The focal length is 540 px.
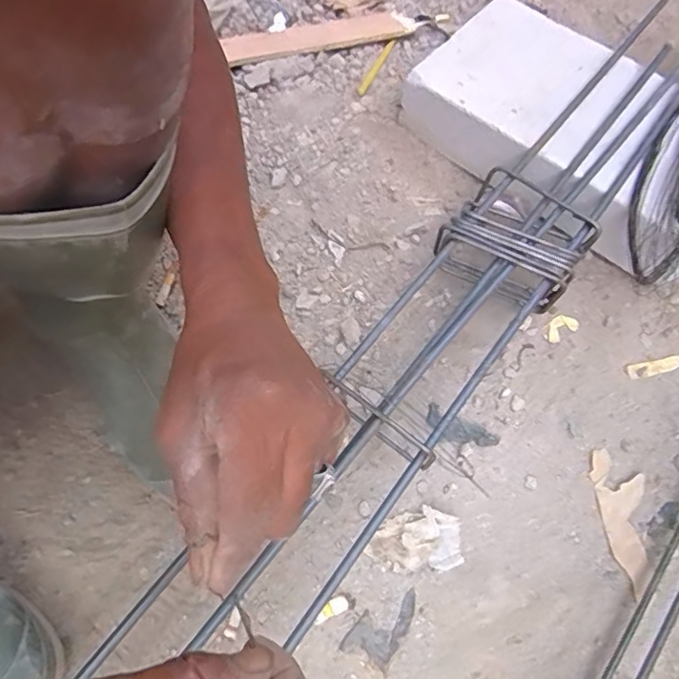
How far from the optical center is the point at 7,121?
17.4 cm

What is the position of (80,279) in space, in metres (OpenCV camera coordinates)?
(-0.147, -0.034, 0.304)

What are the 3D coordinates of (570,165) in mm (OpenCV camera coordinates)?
(228, -171, 533)

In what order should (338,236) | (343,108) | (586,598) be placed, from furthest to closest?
1. (343,108)
2. (338,236)
3. (586,598)

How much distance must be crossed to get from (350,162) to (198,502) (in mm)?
495

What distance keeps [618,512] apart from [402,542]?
200 mm

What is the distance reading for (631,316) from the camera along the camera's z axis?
1.845 ft

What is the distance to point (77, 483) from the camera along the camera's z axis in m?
0.483

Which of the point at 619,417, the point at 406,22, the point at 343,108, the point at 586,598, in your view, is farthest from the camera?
the point at 406,22

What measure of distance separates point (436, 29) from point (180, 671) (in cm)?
76.6

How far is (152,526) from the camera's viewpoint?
0.469m

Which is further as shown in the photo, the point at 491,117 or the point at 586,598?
the point at 491,117

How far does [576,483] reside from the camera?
500mm

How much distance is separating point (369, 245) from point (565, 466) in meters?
0.298

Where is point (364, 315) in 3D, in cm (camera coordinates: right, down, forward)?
(2.6, -2.5, 55.8)

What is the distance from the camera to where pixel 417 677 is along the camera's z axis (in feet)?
1.442

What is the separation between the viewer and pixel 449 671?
1.447 feet

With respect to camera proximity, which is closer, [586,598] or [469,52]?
[586,598]

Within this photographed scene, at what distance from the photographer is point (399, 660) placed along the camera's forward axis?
0.443 meters

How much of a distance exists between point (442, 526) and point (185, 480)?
31.1cm

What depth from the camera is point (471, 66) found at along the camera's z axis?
1.935ft

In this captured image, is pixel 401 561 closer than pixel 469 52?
Yes

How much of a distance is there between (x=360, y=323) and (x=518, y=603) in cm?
29.0
